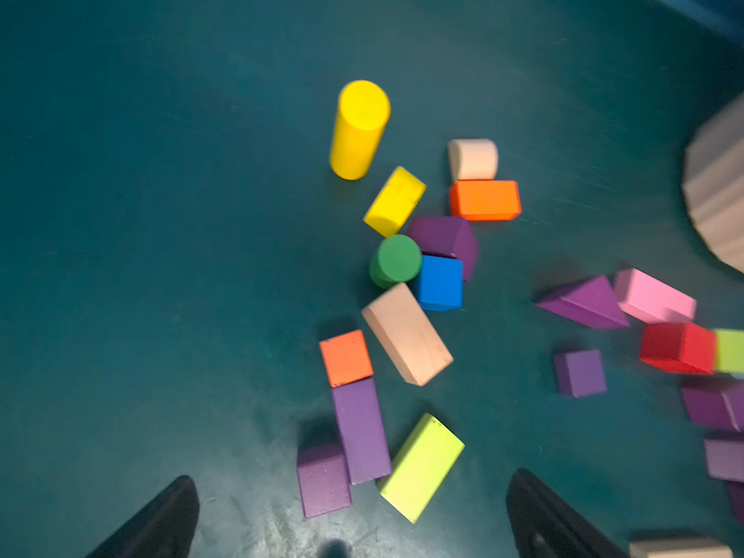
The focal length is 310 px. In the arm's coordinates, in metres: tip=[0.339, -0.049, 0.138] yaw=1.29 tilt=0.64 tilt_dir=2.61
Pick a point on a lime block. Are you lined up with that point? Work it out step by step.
Lime block: pixel (421, 467)
Where the gripper would land if it went straight down: (317, 410)
Gap right in the picture ≈ 0.069 m
Gap up in the picture ≈ -0.033 m
Picture right, in the arm's axes = (cos(yaw), sin(yaw)) = (cos(1.29), sin(1.29)) = (0.277, 0.961)
Picture up, in the arm's axes = (-sin(yaw), cos(yaw)) = (-0.961, 0.277)
Move = gap right · picture right + gap up · picture up = 0.069 · (0.277, 0.961) + (-0.033) · (-0.961, 0.277) = (0.051, 0.057) m
New position = tip + move = (0.339, -0.049) + (0.051, 0.057) = (0.390, 0.008) m
Distance to move = √(0.051² + 0.057²) = 0.076 m
Lined up (within 0.02 m)? 0.076 ≥ 0.02, so no
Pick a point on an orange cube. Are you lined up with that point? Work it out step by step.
Orange cube: pixel (346, 357)
Where the gripper would land if it went straight down: (317, 410)
Gap right in the picture ≈ 0.017 m
Gap up in the picture ≈ 0.033 m
Picture right, in the arm's axes = (cos(yaw), sin(yaw)) = (cos(1.29), sin(1.29)) = (0.277, 0.961)
Picture up, in the arm's axes = (-sin(yaw), cos(yaw)) = (-0.961, 0.277)
Move = gap right · picture right + gap up · picture up = 0.017 · (0.277, 0.961) + 0.033 · (-0.961, 0.277) = (-0.027, 0.025) m
New position = tip + move = (0.339, -0.049) + (-0.027, 0.025) = (0.312, -0.024) m
Distance to move = √((-0.027)² + 0.025²) = 0.037 m
Lined up (within 0.02 m)? 0.037 ≥ 0.02, so no
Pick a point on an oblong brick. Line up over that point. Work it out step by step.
Oblong brick: pixel (362, 429)
Where the gripper would land if it went straight down: (317, 410)
Gap right in the picture ≈ 0.028 m
Gap up in the picture ≈ -0.010 m
Picture right, in the arm's axes = (cos(yaw), sin(yaw)) = (cos(1.29), sin(1.29)) = (0.277, 0.961)
Picture up, in the arm's axes = (-sin(yaw), cos(yaw)) = (-0.961, 0.277)
Move = gap right · picture right + gap up · picture up = 0.028 · (0.277, 0.961) + (-0.010) · (-0.961, 0.277) = (0.017, 0.024) m
New position = tip + move = (0.339, -0.049) + (0.017, 0.024) = (0.356, -0.025) m
Distance to move = √(0.017² + 0.024²) = 0.029 m
Lined up to begin with (within 0.02 m)? 0.029 ≥ 0.02, so no
